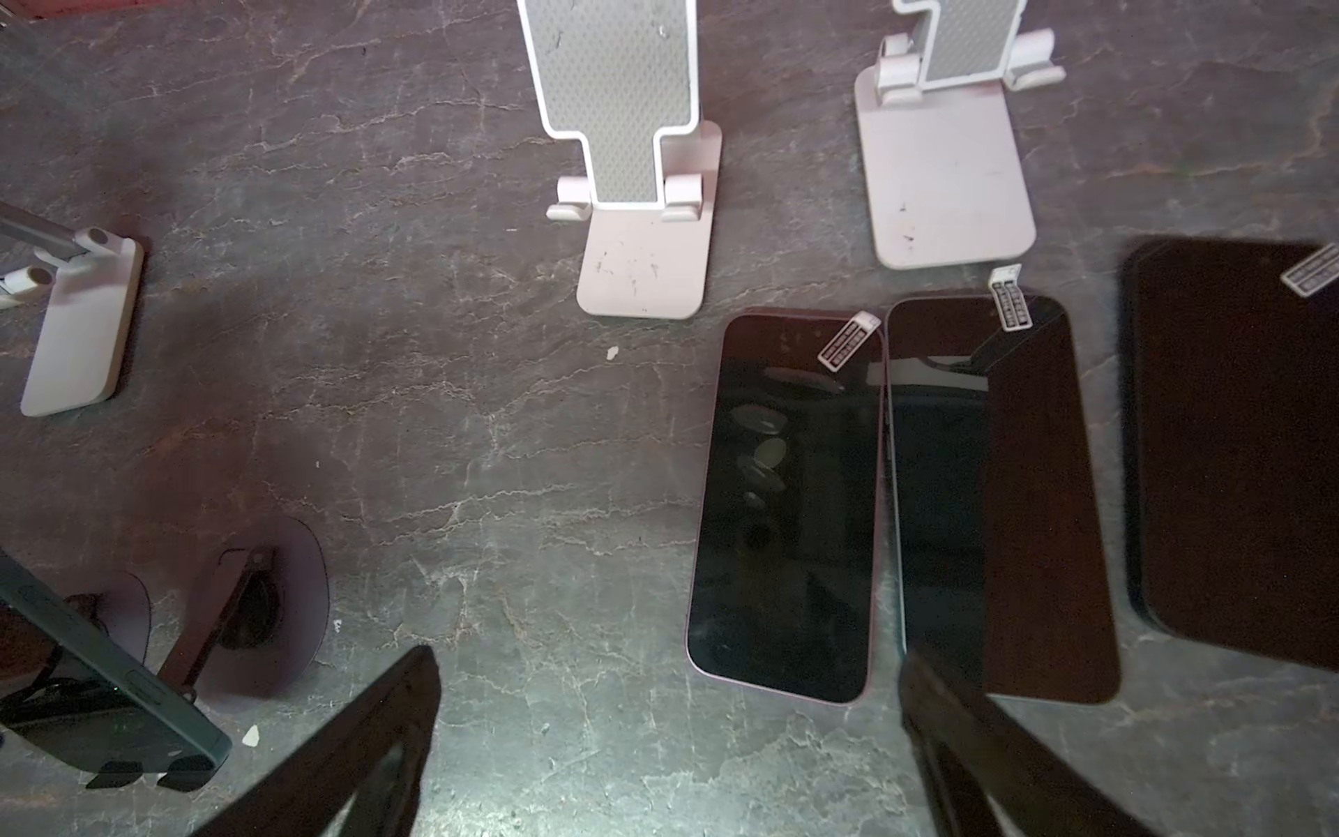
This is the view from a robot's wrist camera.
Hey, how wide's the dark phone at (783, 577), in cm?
Approximately 7 cm.
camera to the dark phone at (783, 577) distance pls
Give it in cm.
Approximately 19 cm.
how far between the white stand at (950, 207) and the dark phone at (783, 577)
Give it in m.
Approximately 0.18 m.
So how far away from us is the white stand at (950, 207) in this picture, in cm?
Approximately 22 cm.
